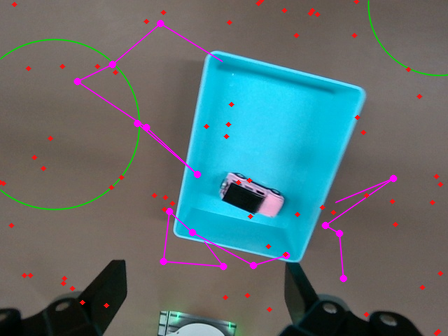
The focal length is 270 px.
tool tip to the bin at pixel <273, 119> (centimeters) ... 39.0
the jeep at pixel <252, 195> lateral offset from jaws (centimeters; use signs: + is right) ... 6.3
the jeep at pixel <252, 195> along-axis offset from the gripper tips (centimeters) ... 33.7
